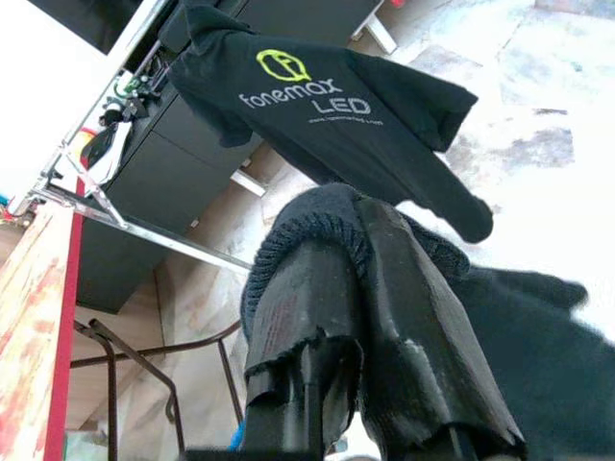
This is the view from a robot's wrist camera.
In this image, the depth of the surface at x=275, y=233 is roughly eight centimetres.
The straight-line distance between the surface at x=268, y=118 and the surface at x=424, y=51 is ninety-three centimetres.
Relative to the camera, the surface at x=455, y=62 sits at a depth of one hundred twenty-two centimetres.
